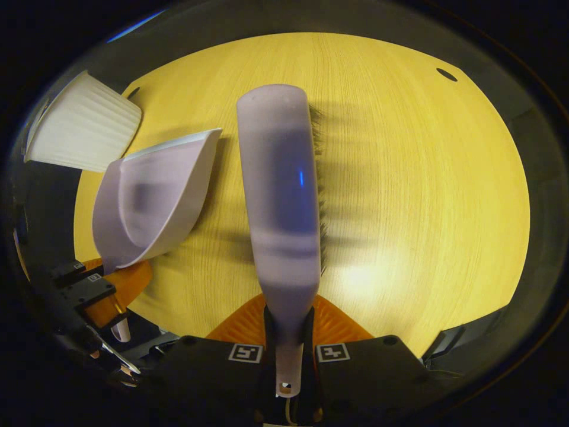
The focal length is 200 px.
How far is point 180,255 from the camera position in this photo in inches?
7.56

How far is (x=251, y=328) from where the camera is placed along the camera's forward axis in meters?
0.085

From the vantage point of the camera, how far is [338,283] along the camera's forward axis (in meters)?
0.163

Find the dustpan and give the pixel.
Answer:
[155,198]

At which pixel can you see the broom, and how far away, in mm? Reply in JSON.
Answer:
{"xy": [282, 196], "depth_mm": 80}

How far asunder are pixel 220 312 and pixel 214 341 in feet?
0.463

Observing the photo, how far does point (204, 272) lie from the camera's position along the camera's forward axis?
0.613ft

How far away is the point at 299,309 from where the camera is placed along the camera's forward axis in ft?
0.309

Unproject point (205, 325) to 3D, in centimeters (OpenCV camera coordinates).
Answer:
(-10.0, 16.1, 18.7)

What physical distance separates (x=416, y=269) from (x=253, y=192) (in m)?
0.177

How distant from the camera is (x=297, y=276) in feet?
0.289

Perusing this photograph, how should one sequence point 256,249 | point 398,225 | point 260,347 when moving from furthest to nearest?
point 398,225
point 256,249
point 260,347

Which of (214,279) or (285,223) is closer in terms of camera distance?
(285,223)

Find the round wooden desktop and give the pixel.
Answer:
(424, 178)

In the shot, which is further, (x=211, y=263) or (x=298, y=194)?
(x=211, y=263)

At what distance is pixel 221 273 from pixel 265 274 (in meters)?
0.114

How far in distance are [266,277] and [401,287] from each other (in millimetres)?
149

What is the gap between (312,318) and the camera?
0.095 meters

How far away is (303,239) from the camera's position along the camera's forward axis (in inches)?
3.34

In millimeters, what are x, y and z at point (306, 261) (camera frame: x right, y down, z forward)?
(11, 26, 88)
